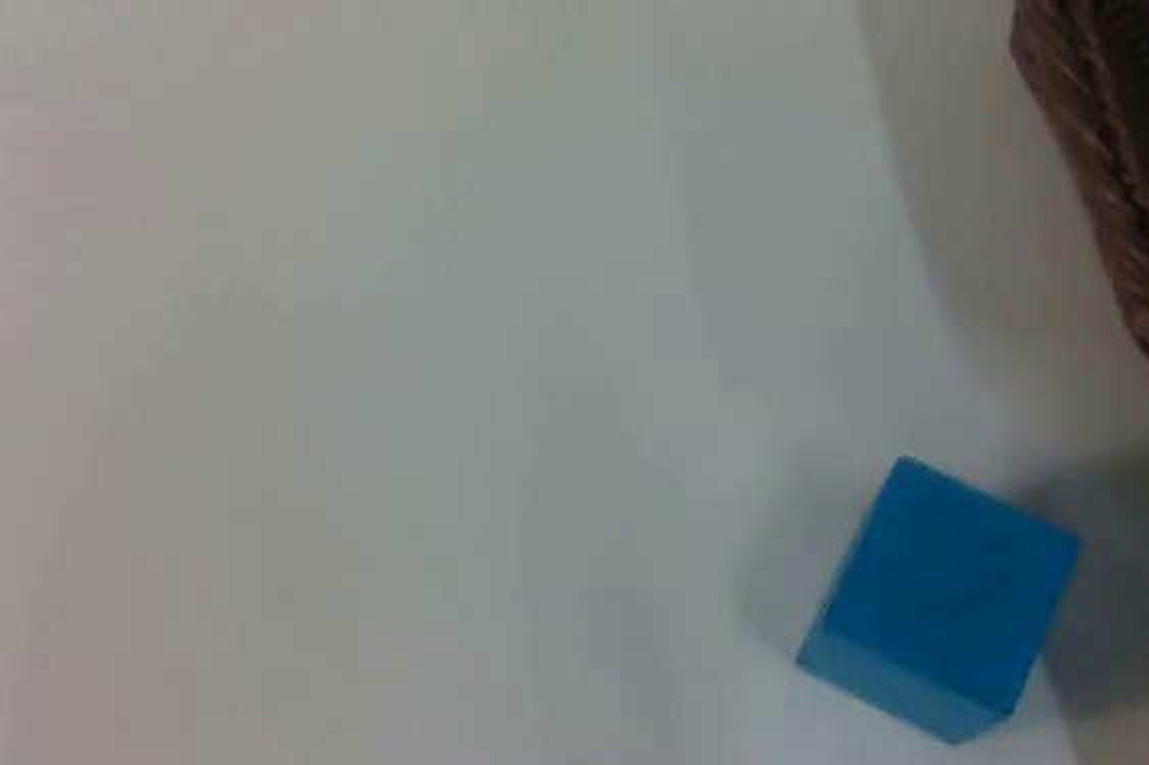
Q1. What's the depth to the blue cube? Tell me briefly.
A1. The camera is 29.4 centimeters from the blue cube.

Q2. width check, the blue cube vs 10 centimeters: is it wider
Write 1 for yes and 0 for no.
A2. 0

